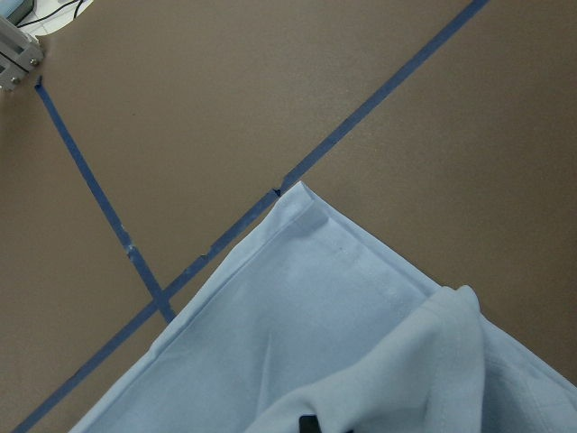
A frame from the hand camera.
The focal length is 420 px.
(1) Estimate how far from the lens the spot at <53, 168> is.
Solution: About 44.1 cm.
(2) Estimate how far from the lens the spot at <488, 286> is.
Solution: About 25.0 cm.
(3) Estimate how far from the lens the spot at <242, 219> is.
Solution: About 33.1 cm.
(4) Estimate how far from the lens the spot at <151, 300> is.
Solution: About 33.5 cm.
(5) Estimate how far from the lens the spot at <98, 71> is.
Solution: About 47.3 cm.
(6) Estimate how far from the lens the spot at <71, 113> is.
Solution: About 46.4 cm.
